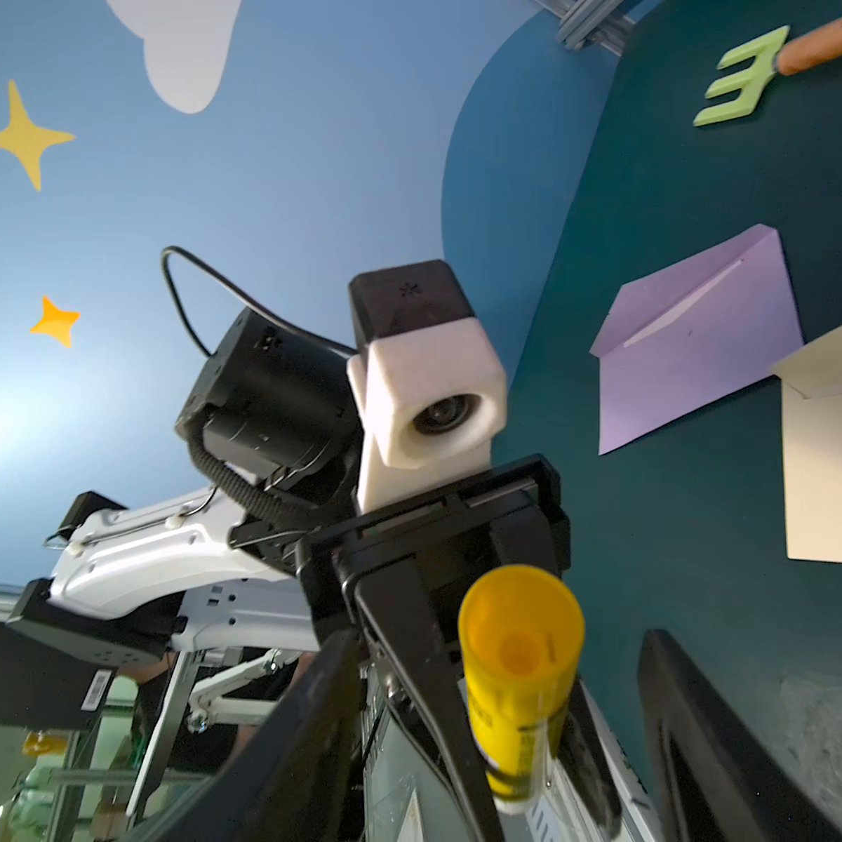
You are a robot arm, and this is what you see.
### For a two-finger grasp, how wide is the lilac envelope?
117 mm.

